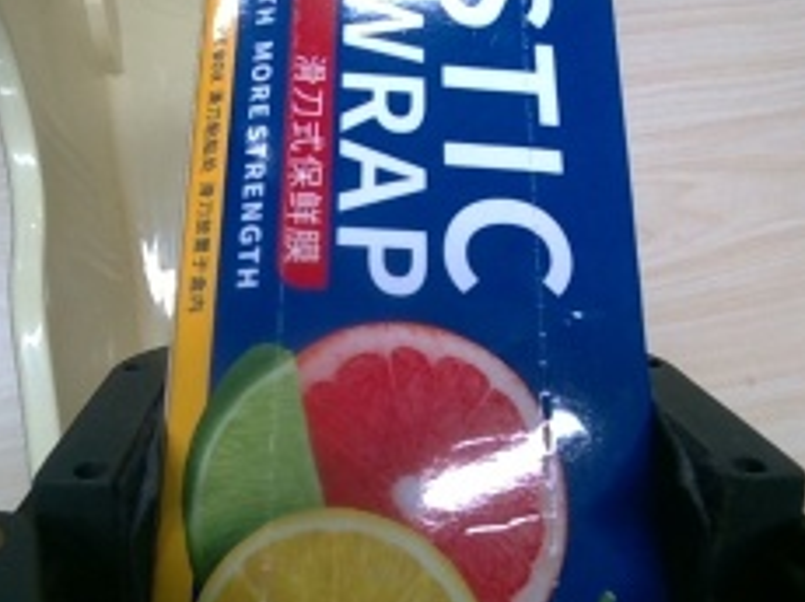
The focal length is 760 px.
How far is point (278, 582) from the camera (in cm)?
7.9
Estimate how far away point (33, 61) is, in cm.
24.1
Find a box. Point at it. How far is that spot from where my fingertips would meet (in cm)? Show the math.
Where the fingertips would meet: pixel (376, 400), depth ~ 11.4 cm
Box: pixel (407, 554), depth ~ 8.0 cm
Forward = object depth - fingertip depth = 8.0 - 11.4 = -3.4 cm
Right of the fingertips ~ 0.0 cm
Down from the fingertips ~ 1.4 cm
Straight-line distance = sqrt(forward**2 + right**2 + down**2) = sqrt((-3.4)**2 + 0.0**2 + 1.4**2) = 3.7 cm
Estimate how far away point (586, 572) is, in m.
0.081
